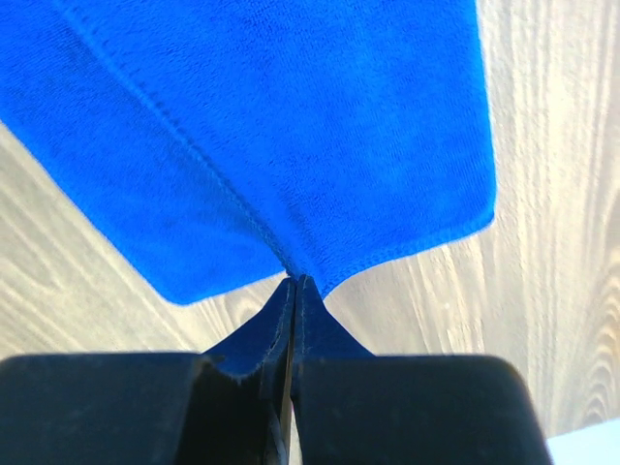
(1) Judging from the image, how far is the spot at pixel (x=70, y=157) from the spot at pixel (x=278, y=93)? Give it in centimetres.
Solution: 8.6
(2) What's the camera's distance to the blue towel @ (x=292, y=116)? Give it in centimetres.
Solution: 14.5
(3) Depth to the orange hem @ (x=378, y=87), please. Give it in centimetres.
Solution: Not in the image.
